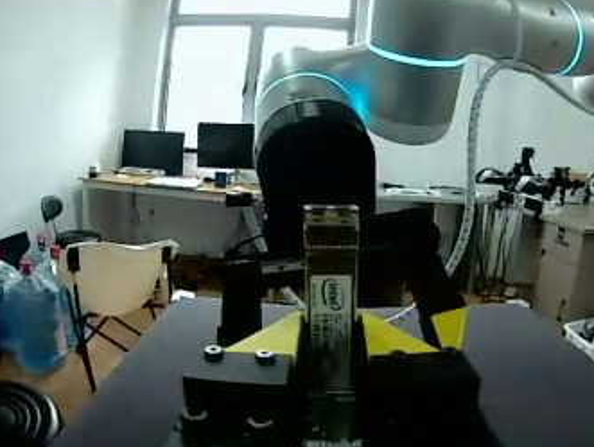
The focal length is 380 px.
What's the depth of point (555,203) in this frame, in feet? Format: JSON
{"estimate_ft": 6.0}
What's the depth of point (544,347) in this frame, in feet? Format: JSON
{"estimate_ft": 1.6}
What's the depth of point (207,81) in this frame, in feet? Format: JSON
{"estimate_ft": 10.0}
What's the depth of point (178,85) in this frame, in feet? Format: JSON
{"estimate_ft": 10.1}
